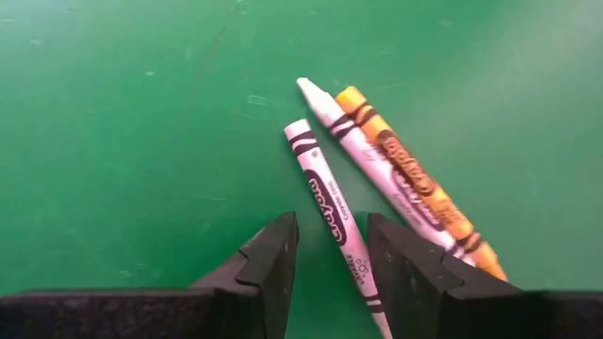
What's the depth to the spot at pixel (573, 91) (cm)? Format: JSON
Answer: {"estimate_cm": 12.7}
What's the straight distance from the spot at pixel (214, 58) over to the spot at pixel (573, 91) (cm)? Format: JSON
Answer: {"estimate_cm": 14.7}
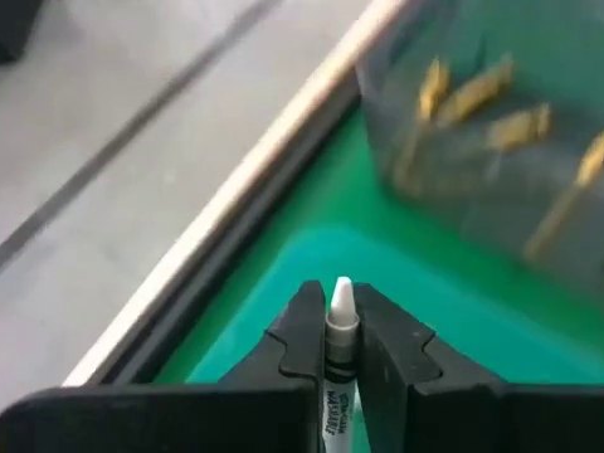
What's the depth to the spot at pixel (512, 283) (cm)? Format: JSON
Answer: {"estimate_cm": 20.9}
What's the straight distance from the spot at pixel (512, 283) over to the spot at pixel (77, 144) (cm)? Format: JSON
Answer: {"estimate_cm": 166.5}
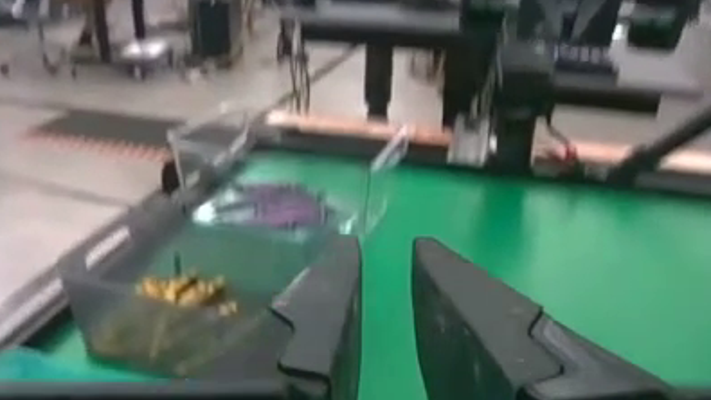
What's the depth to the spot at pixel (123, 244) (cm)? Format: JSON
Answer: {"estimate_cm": 51.1}
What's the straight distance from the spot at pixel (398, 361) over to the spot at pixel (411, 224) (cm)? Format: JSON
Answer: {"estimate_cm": 22.8}
